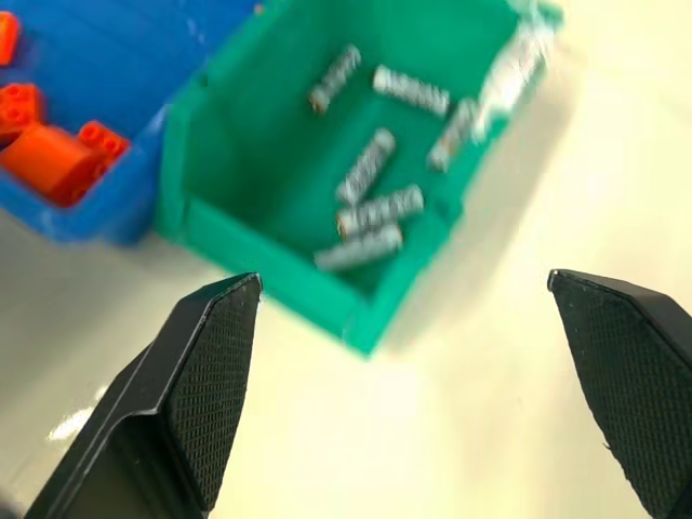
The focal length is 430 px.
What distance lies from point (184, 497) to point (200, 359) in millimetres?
21

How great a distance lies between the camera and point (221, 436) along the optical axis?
0.074 meters

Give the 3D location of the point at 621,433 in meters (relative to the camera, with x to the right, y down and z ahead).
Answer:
(0.051, 0.032, 0.076)

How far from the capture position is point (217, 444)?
0.073 meters

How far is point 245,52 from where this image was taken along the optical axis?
0.648 ft

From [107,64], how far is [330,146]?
0.471 ft

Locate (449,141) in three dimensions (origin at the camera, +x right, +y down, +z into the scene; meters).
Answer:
(0.067, -0.072, 0.261)

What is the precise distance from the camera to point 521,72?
0.213 metres

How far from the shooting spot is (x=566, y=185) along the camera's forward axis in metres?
0.259

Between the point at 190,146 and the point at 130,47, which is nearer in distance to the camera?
the point at 190,146

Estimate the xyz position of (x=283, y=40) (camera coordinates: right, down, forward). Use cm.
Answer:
(-3.0, -11.4, 22.2)

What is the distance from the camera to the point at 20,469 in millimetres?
193

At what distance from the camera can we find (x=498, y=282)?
0.235 meters

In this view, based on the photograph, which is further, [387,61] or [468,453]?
[387,61]

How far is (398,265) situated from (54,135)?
187 mm

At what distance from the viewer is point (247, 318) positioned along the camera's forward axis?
0.093 metres

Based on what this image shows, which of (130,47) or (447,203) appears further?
(130,47)

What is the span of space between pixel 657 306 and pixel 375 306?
115 millimetres

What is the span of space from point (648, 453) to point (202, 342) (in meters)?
0.075

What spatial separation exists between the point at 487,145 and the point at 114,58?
231mm

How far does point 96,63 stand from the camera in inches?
10.29
